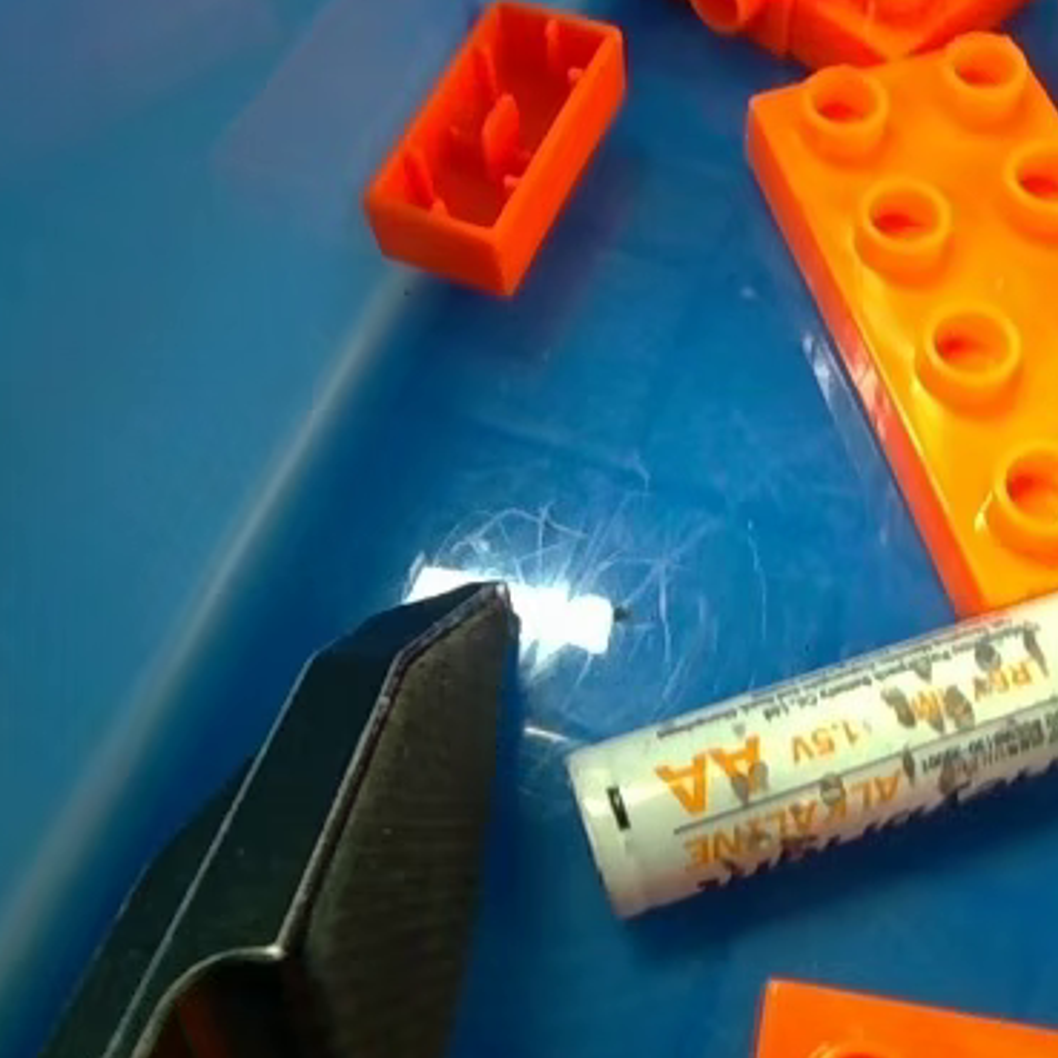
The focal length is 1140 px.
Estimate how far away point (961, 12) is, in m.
0.133
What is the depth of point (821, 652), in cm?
10.8
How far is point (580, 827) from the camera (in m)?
0.101
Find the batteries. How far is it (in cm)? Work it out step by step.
Position in the image: (864, 744)
Edges: (840, 667), (892, 822)
Size in the image = √((892 - 840)² + (822 - 667)²) = 163 px
Actual size ≈ 1.3 cm
Distance from the camera = focal length × actual size / size in the image = 1140 × 1.3 / 163 = 9.1 cm
